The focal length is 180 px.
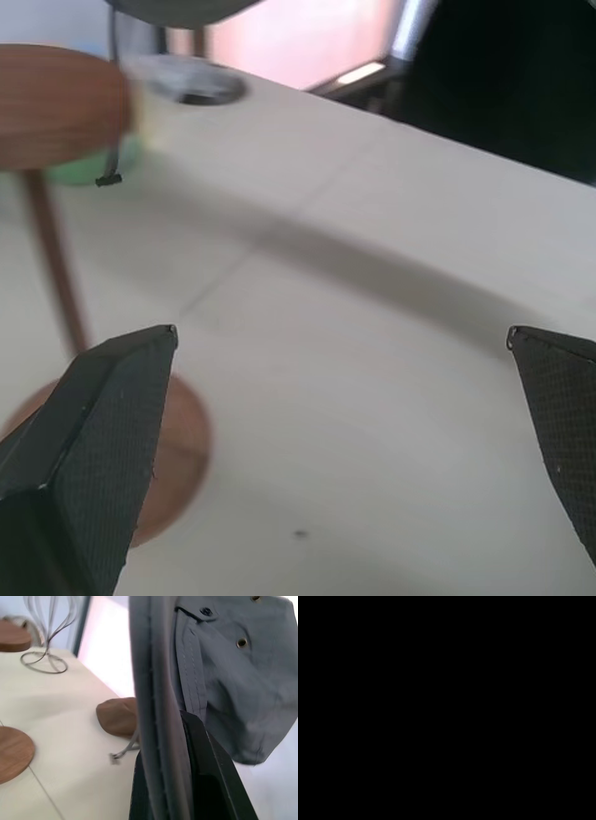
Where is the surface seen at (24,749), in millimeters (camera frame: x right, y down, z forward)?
(-249, 84, 371)

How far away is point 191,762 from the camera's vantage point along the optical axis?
62mm

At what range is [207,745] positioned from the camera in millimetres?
66

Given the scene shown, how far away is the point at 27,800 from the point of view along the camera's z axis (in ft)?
1.000

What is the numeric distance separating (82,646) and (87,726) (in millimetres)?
487

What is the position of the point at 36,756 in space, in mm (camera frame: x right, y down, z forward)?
(-229, 100, 377)

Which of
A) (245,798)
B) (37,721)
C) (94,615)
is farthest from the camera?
(94,615)

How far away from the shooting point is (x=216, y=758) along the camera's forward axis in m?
0.063

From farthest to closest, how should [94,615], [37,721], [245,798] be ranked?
[94,615] → [37,721] → [245,798]

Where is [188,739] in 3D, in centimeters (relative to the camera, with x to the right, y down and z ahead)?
(1.5, 1.2, 6.7)

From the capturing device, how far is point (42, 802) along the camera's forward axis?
1.021ft

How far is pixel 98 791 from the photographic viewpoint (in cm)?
37.2

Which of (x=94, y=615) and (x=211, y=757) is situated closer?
(x=211, y=757)

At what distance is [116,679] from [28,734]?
41.3 centimetres

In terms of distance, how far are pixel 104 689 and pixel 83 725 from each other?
0.261 m

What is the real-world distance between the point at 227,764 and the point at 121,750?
44.7cm

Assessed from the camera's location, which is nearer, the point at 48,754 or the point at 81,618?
the point at 48,754

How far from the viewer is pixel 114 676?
762 mm

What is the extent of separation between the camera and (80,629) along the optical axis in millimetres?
832

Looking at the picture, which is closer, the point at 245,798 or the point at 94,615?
the point at 245,798

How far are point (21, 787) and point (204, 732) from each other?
0.367 m

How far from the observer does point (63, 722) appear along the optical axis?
497mm

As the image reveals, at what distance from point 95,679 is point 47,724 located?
0.350 m
